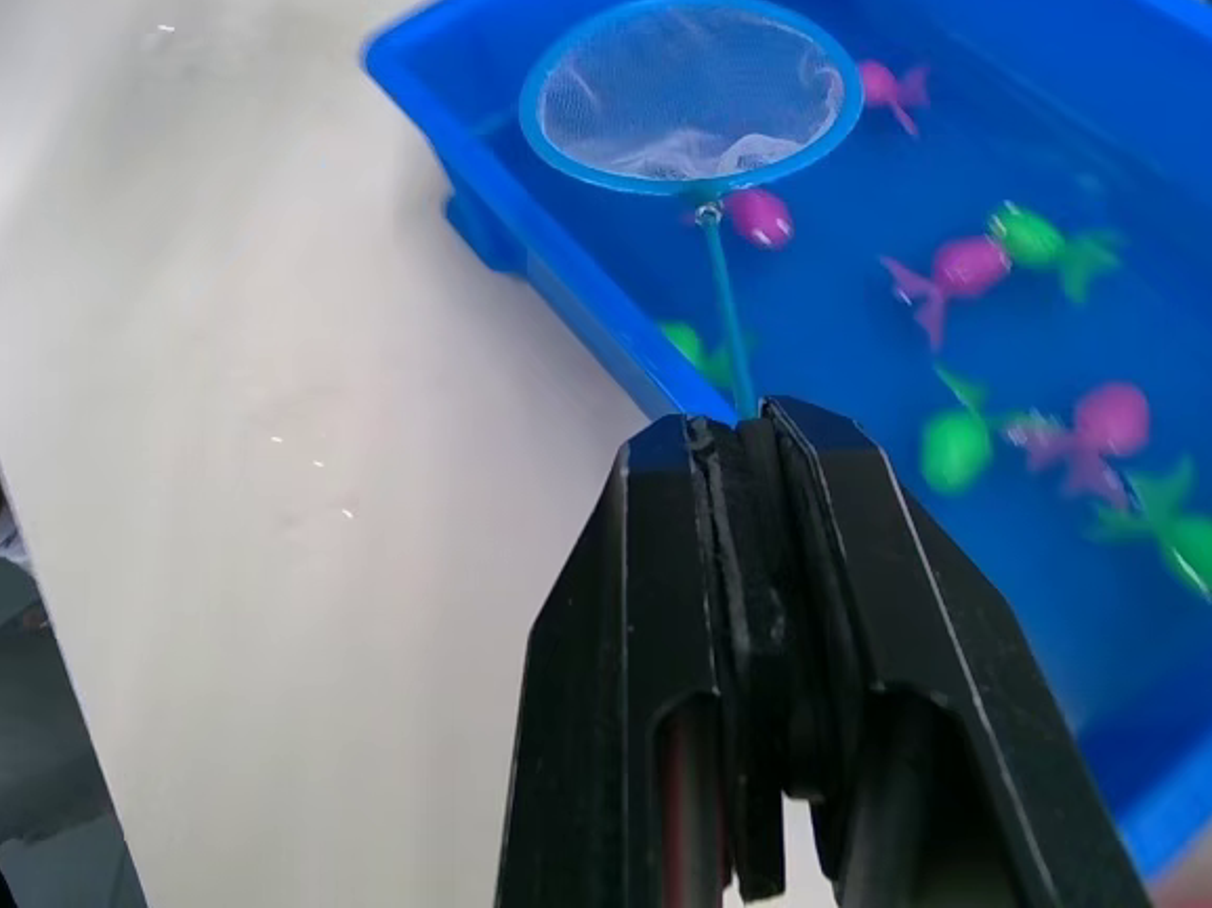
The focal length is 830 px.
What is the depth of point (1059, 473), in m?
0.229
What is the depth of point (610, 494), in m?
0.072
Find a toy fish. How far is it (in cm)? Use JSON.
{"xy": [1036, 246], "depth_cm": 26.0}
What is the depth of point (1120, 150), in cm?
27.0
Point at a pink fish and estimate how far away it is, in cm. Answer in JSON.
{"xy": [971, 265], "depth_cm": 25.4}
